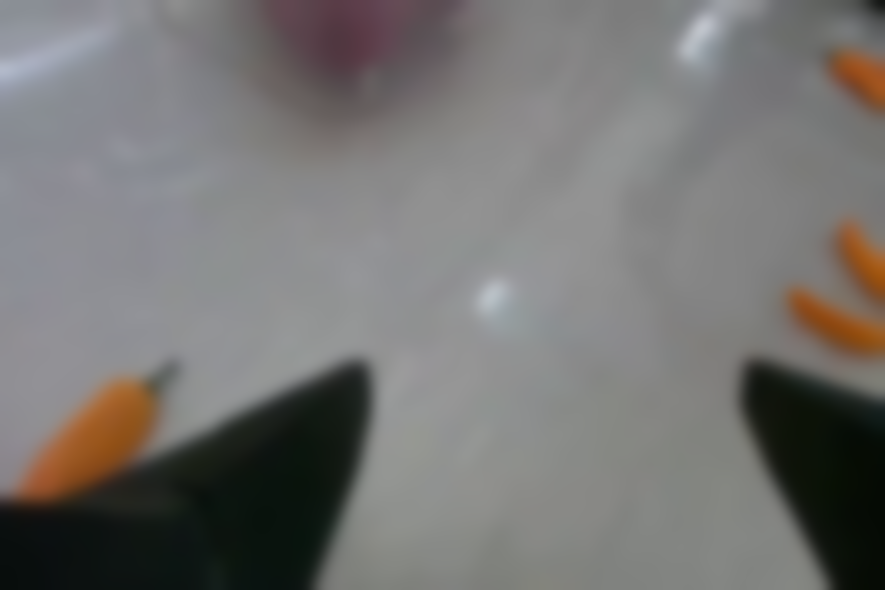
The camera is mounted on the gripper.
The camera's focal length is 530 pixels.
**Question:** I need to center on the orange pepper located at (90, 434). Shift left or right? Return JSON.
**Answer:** {"result": "left"}

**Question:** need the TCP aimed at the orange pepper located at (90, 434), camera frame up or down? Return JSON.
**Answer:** {"result": "down"}

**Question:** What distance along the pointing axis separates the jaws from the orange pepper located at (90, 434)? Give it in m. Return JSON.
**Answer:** {"result_m": 0.027}

